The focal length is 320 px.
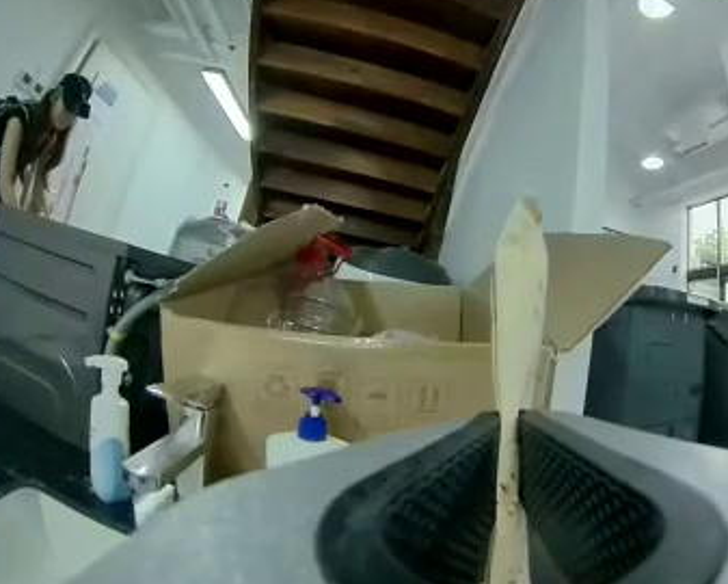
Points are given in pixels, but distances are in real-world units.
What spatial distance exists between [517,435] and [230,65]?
3095 mm

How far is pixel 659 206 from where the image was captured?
4202 mm

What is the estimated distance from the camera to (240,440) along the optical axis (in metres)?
0.419

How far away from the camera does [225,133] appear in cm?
333.4

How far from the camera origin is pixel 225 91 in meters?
2.521

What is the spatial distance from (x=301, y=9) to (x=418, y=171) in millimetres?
1125

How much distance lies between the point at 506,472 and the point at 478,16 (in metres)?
1.761

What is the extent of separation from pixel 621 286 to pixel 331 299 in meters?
0.555

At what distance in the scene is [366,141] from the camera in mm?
1942

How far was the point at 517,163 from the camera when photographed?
3.573ft

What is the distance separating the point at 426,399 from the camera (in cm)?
38.9

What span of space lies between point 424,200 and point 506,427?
2216mm

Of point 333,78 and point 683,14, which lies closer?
point 683,14

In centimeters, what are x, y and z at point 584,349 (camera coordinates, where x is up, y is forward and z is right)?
(-14.6, 62.4, 48.6)

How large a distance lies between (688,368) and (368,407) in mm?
1045

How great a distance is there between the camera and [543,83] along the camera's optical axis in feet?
3.088

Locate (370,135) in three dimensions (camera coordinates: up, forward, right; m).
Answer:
(0.885, 1.797, -0.006)

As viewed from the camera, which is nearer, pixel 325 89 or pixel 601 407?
pixel 601 407

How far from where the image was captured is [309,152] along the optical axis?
2026mm

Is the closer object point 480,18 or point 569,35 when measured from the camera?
point 569,35

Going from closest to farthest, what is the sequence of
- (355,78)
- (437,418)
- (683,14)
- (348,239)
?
(437,418)
(683,14)
(355,78)
(348,239)

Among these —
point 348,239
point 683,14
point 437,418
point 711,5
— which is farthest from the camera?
point 348,239

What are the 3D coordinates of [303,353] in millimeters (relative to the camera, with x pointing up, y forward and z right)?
(-70, 399, -71)
